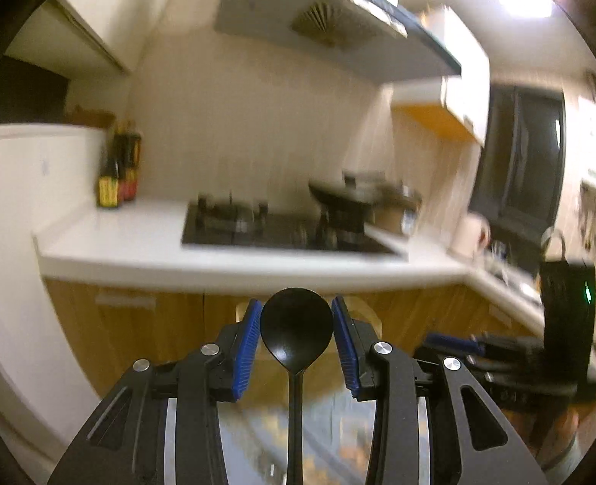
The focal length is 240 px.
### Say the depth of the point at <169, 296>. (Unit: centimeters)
About 41.5 centimeters from the camera.

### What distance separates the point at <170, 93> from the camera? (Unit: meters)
0.697 meters.

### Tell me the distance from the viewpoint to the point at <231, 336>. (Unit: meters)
About 0.094 meters.

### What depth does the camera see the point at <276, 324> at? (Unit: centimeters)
Looks like 11.6 centimeters.

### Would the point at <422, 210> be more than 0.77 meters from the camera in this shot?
yes

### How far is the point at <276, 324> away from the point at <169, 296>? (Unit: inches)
Just about 15.5 inches.

